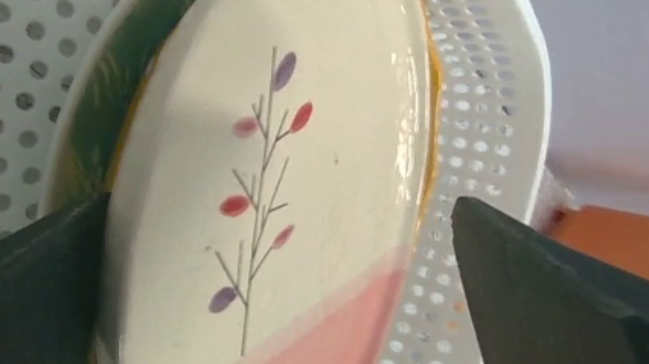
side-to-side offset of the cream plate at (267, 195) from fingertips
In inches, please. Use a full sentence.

For the fingers to line up with the cream plate at (267, 195), the hand should shift 0.2 inches to the left.

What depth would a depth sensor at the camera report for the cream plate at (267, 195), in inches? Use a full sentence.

The camera's distance to the cream plate at (267, 195) comes out to 6.9 inches.

